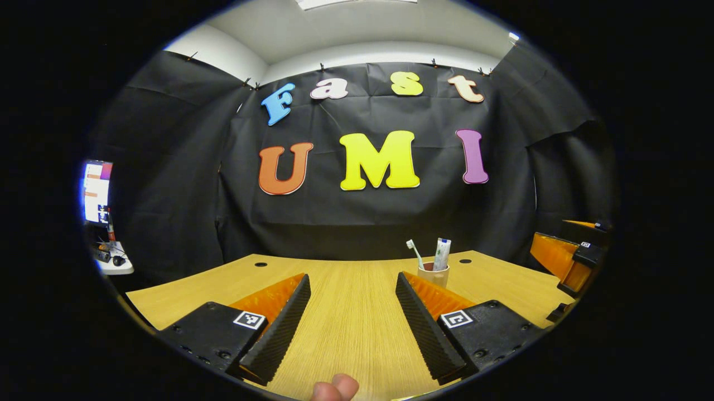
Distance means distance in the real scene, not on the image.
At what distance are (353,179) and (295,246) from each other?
1.077ft

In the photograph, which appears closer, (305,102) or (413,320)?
(413,320)

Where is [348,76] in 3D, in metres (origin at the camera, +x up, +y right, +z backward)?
(0.634, -0.030, -0.584)

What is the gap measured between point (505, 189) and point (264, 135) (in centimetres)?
98.4

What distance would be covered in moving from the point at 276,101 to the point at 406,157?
625 mm

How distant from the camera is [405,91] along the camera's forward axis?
54.9 cm

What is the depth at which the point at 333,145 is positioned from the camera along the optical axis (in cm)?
57.1

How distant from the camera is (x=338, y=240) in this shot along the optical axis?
0.56 metres

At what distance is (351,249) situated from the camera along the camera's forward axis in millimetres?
560

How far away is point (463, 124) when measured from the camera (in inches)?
20.26

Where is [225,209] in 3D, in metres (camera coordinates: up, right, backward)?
(-0.023, -0.545, -0.604)

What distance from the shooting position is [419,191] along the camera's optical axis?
1.758 ft

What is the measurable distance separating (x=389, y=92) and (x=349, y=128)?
24.7 centimetres

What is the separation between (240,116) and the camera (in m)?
0.61

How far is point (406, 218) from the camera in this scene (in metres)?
0.54

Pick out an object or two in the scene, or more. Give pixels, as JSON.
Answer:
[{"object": "worktop", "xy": [357, 312]}]
